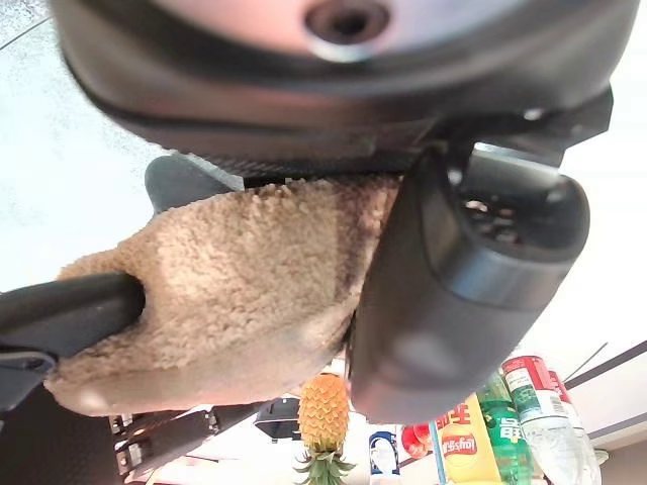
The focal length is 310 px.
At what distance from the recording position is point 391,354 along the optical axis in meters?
0.079

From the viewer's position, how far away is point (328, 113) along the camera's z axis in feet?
0.176

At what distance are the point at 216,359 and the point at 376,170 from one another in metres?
0.069

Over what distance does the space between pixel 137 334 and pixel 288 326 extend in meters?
0.045

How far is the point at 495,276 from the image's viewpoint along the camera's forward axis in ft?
0.185

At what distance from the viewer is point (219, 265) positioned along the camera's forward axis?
88 millimetres

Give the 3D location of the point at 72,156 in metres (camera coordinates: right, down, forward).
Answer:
(-0.588, -0.223, 0.679)

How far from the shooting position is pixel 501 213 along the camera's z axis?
0.194ft

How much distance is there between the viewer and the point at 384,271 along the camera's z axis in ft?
0.244

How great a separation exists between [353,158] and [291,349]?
0.182 ft

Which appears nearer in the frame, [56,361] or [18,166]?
[56,361]

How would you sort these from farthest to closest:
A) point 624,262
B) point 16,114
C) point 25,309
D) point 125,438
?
point 16,114 → point 624,262 → point 125,438 → point 25,309

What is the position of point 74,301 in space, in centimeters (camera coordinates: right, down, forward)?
(-6.9, 1.2, 8.1)

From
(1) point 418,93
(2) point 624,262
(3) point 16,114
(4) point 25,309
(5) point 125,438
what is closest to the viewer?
(1) point 418,93

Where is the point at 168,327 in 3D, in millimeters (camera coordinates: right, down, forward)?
(-49, 21, 89)

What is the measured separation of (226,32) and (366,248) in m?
0.058

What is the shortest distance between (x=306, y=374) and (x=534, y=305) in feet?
0.230

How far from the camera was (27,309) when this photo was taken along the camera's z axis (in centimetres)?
7.5

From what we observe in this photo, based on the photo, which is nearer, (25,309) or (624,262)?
(25,309)

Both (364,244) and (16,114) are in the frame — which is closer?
(364,244)

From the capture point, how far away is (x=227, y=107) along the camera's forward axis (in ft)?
0.168

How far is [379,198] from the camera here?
8.5 cm
